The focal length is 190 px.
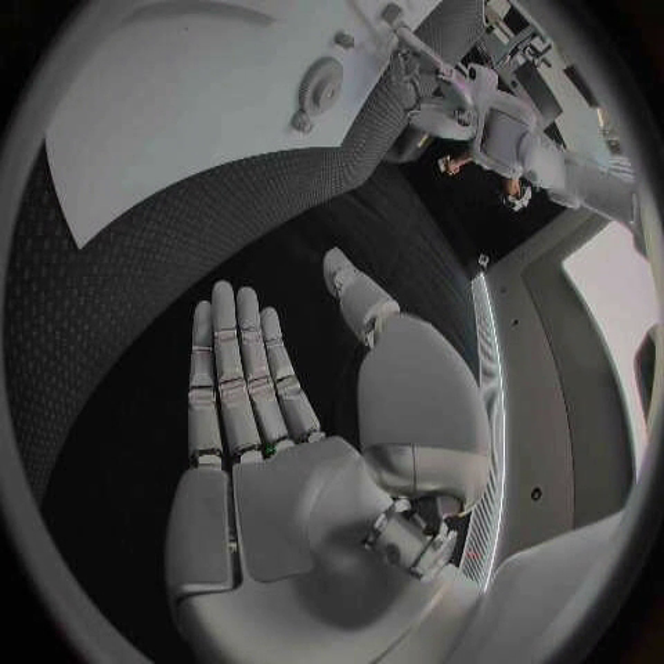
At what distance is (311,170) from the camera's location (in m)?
0.299

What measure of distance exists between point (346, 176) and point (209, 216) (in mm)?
438

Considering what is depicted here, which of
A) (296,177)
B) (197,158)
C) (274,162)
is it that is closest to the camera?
(197,158)

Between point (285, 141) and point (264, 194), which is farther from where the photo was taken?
point (264, 194)

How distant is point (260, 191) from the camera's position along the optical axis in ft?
0.742

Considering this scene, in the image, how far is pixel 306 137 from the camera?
20.6 centimetres

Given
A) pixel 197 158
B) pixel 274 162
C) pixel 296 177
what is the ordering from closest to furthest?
pixel 197 158
pixel 274 162
pixel 296 177

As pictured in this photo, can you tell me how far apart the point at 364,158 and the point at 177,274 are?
0.548 m

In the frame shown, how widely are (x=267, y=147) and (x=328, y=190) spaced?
319 mm

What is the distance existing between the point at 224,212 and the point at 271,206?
109 mm

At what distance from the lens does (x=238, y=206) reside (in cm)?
20.9

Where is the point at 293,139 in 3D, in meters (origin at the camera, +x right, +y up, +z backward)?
(-0.044, 0.200, -0.191)

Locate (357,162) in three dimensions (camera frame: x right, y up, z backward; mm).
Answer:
(87, 392, -452)

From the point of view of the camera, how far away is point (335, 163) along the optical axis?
352mm

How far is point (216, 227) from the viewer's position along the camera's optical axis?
199mm

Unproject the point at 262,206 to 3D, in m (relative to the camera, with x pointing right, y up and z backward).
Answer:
(-0.103, 0.157, -0.258)

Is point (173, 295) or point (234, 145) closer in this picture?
point (234, 145)

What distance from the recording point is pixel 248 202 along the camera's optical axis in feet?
0.727

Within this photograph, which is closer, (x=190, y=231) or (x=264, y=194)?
(x=190, y=231)

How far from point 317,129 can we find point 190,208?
19.2cm

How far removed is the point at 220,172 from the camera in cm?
14.3

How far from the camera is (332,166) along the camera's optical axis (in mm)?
352

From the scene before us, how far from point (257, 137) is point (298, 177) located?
0.484 feet
